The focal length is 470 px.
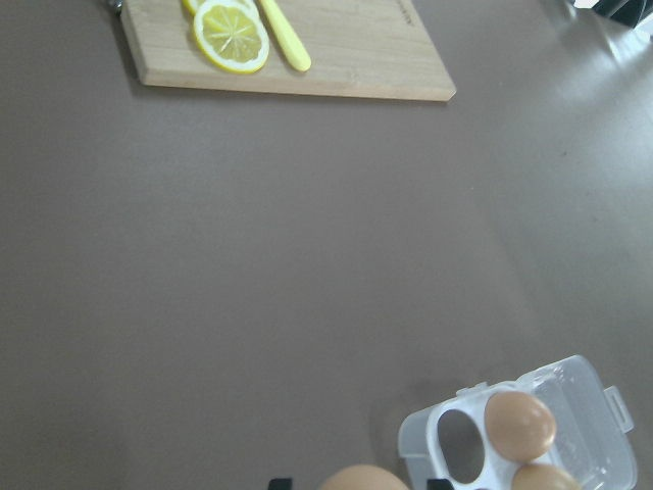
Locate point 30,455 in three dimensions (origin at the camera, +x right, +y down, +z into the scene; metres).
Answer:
(-0.131, 0.091, 0.207)

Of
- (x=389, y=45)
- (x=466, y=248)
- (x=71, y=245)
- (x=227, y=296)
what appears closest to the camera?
(x=71, y=245)

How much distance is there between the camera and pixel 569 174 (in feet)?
1.94

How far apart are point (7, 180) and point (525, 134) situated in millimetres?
535

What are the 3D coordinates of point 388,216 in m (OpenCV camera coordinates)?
(0.050, -0.025, 0.391)

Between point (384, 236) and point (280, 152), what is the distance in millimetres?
104

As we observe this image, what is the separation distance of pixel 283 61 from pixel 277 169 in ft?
0.31

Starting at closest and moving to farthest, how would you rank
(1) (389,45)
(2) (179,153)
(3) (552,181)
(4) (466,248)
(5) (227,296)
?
1. (5) (227,296)
2. (2) (179,153)
3. (4) (466,248)
4. (1) (389,45)
5. (3) (552,181)

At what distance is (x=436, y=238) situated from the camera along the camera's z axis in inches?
16.16

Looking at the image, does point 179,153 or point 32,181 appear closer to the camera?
point 32,181

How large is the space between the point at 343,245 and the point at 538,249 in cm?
24.1

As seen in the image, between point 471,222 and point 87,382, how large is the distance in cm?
34.4

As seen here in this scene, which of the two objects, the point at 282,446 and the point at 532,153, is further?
the point at 532,153

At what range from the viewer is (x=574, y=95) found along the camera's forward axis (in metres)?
0.71

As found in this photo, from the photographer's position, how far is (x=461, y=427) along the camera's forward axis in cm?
31.3

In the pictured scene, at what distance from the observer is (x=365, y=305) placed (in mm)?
339

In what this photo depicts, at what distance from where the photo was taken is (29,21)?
0.30 metres

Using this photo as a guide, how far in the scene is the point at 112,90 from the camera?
1.013 ft

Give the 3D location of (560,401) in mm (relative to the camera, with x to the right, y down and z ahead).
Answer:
(195, 128, 395)

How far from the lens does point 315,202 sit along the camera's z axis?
1.173 ft

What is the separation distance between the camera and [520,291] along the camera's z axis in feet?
1.44

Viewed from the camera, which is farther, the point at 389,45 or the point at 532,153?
the point at 532,153

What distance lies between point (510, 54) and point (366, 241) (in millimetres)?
454
